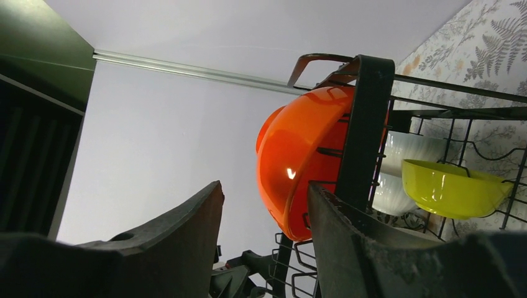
**Question:** how far do the fingers have to go forward to get to the glossy orange bowl at x=304, y=128
(Unit: millimetres) A rough figure will do.
**Answer:** approx. 23 millimeters

**Question:** Please estimate how far the yellow-green bowl at x=458, y=197 lies ahead of the gripper tips along its pointing axis. (Unit: millimetres) A rough figure will do.
**Answer:** approx. 61 millimeters

**Question:** Is the gripper currently to the right of the yellow-green bowl at x=458, y=197, so that it must move left?
**Answer:** no

**Question:** To get my fingers lined up with the glossy orange bowl at x=304, y=128, which way and how far do I move sideways in millimetres? A rough figure will do.
**Answer:** right 22 millimeters

